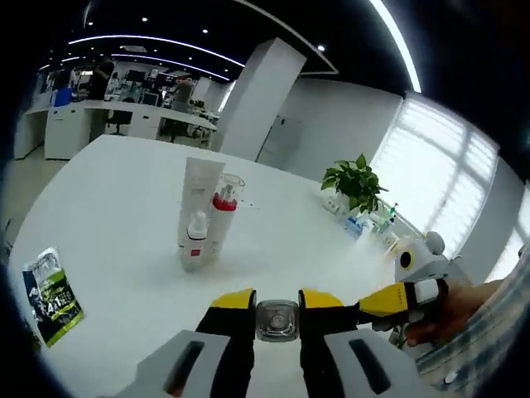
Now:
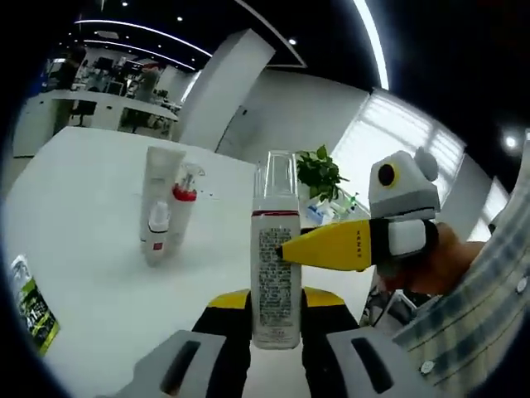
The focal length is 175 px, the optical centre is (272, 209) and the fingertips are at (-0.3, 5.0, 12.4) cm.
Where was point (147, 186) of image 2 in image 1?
[187, 195]
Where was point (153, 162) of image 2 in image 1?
[192, 172]
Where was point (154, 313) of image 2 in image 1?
[186, 315]
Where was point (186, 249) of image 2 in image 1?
[225, 257]
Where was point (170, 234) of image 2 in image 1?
[208, 241]
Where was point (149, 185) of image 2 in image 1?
[188, 194]
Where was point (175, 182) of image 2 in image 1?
[215, 191]
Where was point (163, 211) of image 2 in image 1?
[202, 220]
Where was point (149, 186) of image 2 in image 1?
[188, 195]
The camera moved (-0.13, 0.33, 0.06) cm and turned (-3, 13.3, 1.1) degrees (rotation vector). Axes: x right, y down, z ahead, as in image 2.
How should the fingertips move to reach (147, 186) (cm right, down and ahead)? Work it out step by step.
Same point in image 1: (187, 195)
Lens distortion: too large to triangulate
Depth by eye ≈ 19.0 cm
Right of the camera ≈ -16.8 cm
Down from the camera ≈ -3.2 cm
Offset = (right, down, depth) − fingertips = (-16.8, -3.2, 19.0) − (-0.3, 5.0, 12.4) = (-16.5, -8.2, 6.6) cm
Between the fingers? no
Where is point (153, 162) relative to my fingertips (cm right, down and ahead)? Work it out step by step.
Same point in image 1: (192, 172)
Lens distortion: too large to triangulate
Depth by eye ≈ 18.0 cm
Right of the camera ≈ -15.2 cm
Down from the camera ≈ -6.1 cm
Offset = (right, down, depth) − fingertips = (-15.2, -6.1, 18.0) − (-0.3, 5.0, 12.4) = (-14.9, -11.1, 5.6) cm
Between the fingers? no
